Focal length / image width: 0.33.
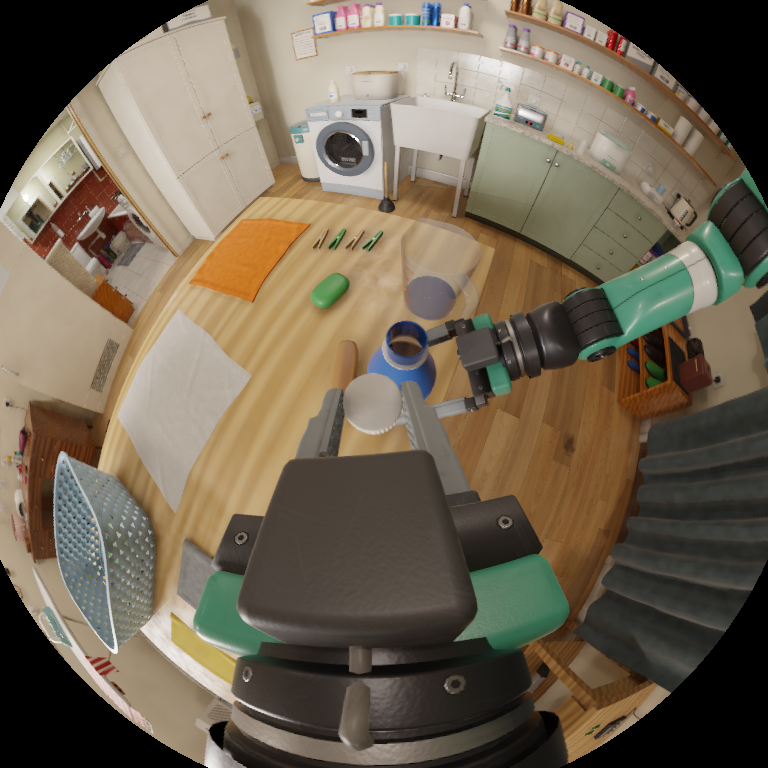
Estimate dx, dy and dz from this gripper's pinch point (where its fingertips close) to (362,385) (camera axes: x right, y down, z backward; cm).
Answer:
(-0.6, -0.7, 0.7)

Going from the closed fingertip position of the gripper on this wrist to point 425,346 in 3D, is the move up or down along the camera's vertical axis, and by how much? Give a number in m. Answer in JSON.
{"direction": "up", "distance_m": 0.036}

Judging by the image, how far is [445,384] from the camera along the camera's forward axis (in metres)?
0.416

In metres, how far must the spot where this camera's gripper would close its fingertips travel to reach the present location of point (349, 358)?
0.239

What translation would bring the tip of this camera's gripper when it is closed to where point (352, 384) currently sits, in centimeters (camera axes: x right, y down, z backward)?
(-1.3, -0.8, 0.7)

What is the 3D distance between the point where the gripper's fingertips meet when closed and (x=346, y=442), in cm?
24.4

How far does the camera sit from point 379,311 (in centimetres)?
45.9

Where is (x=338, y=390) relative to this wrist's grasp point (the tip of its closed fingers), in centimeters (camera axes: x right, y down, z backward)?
(-2.1, -0.4, 0.8)

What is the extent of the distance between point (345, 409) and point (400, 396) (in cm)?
3.5

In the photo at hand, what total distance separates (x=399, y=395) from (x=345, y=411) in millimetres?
35

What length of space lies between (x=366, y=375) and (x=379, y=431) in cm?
3.7

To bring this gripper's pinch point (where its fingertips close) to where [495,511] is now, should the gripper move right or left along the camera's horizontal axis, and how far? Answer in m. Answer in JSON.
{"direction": "right", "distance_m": 0.036}

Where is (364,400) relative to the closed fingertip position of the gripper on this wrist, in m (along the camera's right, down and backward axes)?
(-0.005, 0.002, 0.010)

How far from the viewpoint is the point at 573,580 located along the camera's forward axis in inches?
34.64

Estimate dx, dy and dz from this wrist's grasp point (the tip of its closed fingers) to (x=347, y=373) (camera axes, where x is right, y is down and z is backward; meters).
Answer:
(-0.049, -0.024, -0.223)

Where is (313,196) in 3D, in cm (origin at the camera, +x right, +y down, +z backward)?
(-62.4, -165.8, -176.6)

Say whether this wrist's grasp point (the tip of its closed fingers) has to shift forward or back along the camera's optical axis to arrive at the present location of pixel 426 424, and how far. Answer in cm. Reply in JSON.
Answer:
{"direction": "back", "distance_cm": 5.4}

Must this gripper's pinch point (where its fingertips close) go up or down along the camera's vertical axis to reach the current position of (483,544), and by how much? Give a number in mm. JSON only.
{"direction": "down", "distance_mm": 28}

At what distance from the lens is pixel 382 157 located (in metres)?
1.302

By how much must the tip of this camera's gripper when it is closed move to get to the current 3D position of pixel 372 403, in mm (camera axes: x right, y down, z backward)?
(0, 4, 11)
